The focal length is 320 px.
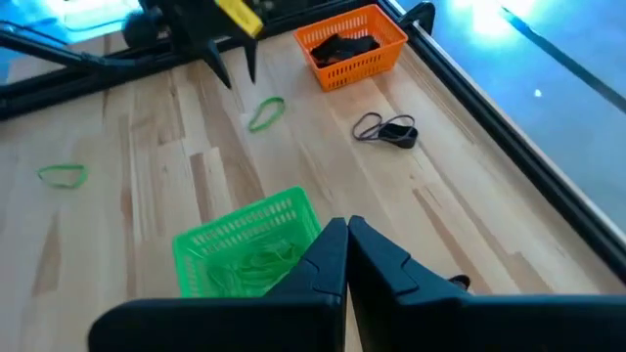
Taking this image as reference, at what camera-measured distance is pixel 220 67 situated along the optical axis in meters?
0.360

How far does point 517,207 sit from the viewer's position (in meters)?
0.379

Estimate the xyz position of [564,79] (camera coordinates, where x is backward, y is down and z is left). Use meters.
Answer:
(-1.612, -0.496, -1.256)

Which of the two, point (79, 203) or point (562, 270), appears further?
point (79, 203)

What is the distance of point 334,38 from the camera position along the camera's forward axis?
520 millimetres

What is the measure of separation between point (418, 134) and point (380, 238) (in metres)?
0.393

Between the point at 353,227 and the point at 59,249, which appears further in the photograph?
the point at 59,249

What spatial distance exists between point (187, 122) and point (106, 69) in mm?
186

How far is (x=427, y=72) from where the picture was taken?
0.513 meters

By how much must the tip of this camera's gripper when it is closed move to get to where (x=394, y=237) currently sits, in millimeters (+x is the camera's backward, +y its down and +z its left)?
(-266, 53, -78)

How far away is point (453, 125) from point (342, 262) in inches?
17.13

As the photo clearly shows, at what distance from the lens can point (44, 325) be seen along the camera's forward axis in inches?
14.10

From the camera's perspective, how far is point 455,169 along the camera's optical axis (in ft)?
1.363

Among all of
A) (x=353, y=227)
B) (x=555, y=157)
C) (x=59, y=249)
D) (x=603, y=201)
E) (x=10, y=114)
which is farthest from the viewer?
(x=555, y=157)

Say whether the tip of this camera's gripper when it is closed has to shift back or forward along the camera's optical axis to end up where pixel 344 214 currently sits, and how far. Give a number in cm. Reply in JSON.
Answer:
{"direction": "forward", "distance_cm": 28.8}

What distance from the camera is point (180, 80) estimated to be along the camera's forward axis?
56.3cm

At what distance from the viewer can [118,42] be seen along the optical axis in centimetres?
64.3

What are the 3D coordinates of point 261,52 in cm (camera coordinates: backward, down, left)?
(-58.4, -22.9, 10.7)

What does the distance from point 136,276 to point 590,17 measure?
8.393 feet

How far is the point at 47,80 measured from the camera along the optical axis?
563 millimetres

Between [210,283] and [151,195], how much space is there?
16.6 centimetres

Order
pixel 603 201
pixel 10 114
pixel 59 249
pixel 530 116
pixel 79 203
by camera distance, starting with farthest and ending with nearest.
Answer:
1. pixel 530 116
2. pixel 603 201
3. pixel 10 114
4. pixel 79 203
5. pixel 59 249

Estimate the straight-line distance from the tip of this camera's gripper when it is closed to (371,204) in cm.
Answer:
29.6

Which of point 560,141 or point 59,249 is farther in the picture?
point 560,141

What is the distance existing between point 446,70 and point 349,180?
9.53 inches

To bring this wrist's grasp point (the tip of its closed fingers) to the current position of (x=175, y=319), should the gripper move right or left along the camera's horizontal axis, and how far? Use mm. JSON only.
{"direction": "left", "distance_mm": 26}

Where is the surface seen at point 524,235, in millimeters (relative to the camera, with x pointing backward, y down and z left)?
(-361, 67, -235)
